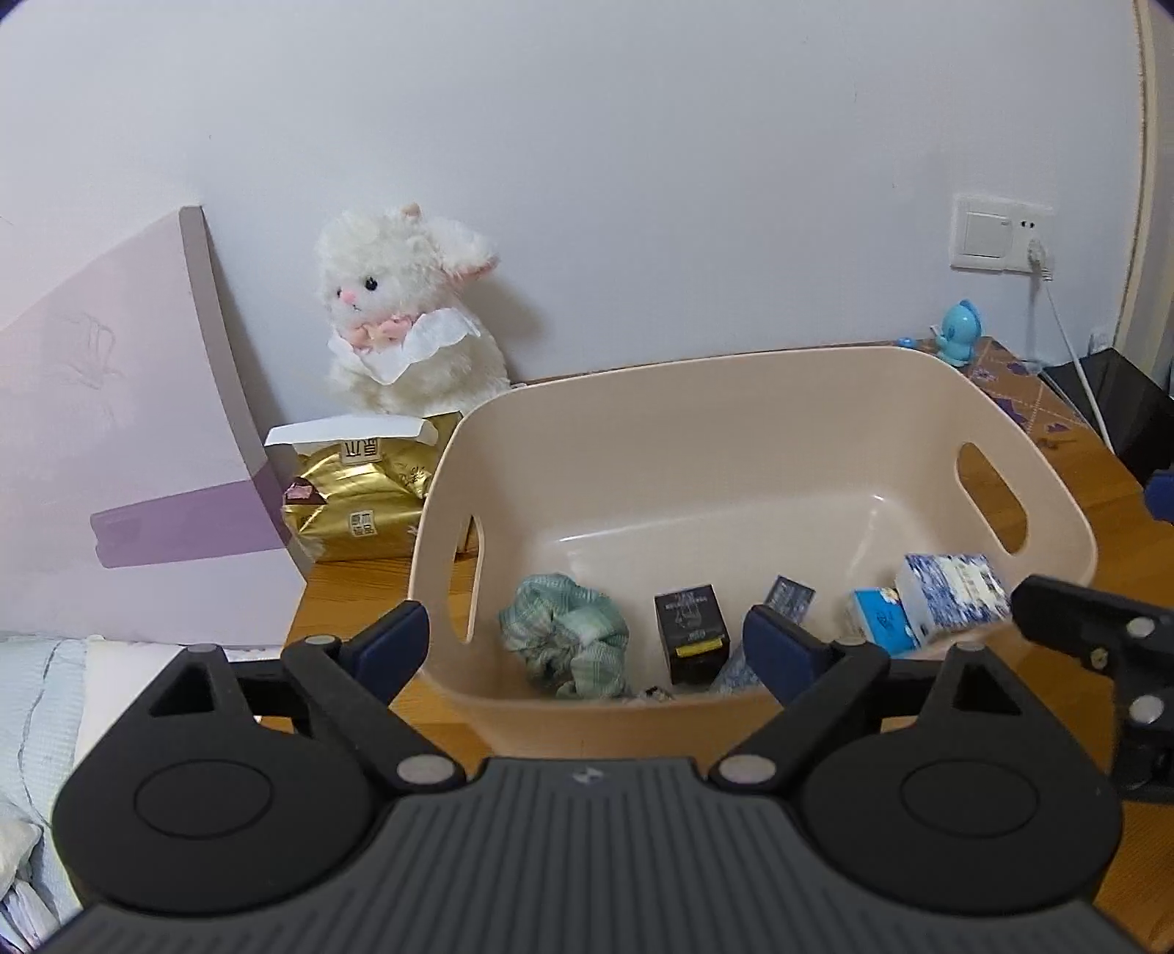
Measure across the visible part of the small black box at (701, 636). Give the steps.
True size: about 3.3 cm
Opposite edges: (663, 645), (726, 631)
Apparent size = sqrt((726 - 663)^2 + (645 - 631)^2) = 65 px
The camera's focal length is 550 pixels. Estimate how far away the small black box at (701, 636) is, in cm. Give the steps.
Depth = focal length * true size / apparent size = 550 * 3.3 / 65 = 27.9 cm
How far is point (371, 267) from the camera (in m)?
0.378
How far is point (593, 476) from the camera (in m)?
0.347
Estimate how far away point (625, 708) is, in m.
0.154
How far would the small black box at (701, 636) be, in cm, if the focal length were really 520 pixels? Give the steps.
Depth = focal length * true size / apparent size = 520 * 3.3 / 65 = 26.4 cm
